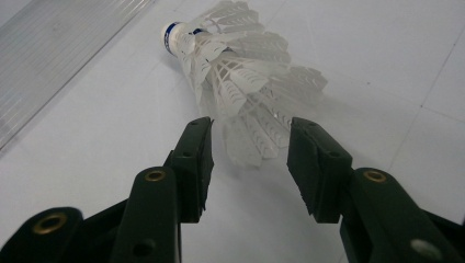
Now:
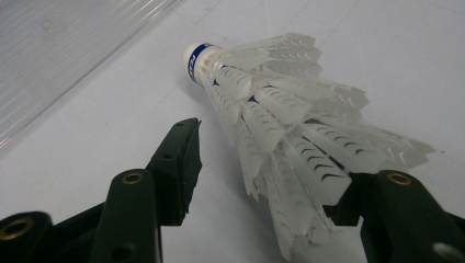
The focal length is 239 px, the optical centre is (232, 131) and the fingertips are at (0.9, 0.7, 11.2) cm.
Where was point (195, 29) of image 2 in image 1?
[174, 14]
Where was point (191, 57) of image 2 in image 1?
[165, 34]
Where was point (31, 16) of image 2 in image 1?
[43, 21]
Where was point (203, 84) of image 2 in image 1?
[177, 55]
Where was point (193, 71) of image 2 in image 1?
[168, 45]
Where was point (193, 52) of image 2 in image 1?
[166, 30]
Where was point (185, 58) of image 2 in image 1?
[162, 36]
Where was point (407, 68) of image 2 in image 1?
[345, 24]
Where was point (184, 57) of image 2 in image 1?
[161, 35]
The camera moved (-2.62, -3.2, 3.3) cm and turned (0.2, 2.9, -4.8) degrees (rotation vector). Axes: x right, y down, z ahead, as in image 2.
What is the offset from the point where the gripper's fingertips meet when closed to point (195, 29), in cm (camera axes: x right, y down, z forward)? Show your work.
Match in image 1: (174, 14)
Lens distortion: small
Without the rotation = (174, 14) rotated by (-0.2, -2.9, 4.8) degrees = (171, 9)
Shift in x = 171 - 195 = -24 px
Pixels from centre = 171 - 232 = -61 px
Depth = (focal length * move right - pixels from centre * move ahead) / shift = (239 * (-2.62) - (-61) * 3.3) / (-24) = (-626.18 - (-201.3)) / (-24) = -424.88 / (-24) = 17.7 cm
Right of the camera = (x - centre x) * depth / focal length = (195 - 232) * 17.7 / 239 = -2.7 cm
Down from the camera = (y - centre y) * depth / focal length = (29 - 131) * 17.7 / 239 = -7.6 cm
From the fingertips = (right, down, depth) - fingertips = (-2.7, -7.6, 17.7) - (0.9, 0.7, 11.2) = (-3.6, -8.3, 6.5) cm
Would closing now pinch that exact spot? no
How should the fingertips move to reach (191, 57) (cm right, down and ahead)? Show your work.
Match in image 1: (165, 34)
Lens distortion: small
Without the rotation = (165, 34) rotated by (-0.2, -2.9, 4.8) degrees = (160, 28)
Shift in x = 160 - 191 = -31 px
Pixels from centre = 160 - 232 = -72 px
Depth = (focal length * move right - pixels from centre * move ahead) / shift = (239 * (-2.62) - (-72) * 3.3) / (-31) = (-626.18 - (-237.6)) / (-31) = -388.58 / (-31) = 12.5 cm
Right of the camera = (x - centre x) * depth / focal length = (191 - 232) * 12.5 / 239 = -2.1 cm
Down from the camera = (y - centre y) * depth / focal length = (57 - 131) * 12.5 / 239 = -3.9 cm
From the fingertips = (right, down, depth) - fingertips = (-2.1, -3.9, 12.5) - (0.9, 0.7, 11.2) = (-3.0, -4.6, 1.3) cm
Would closing now pinch that exact spot? no
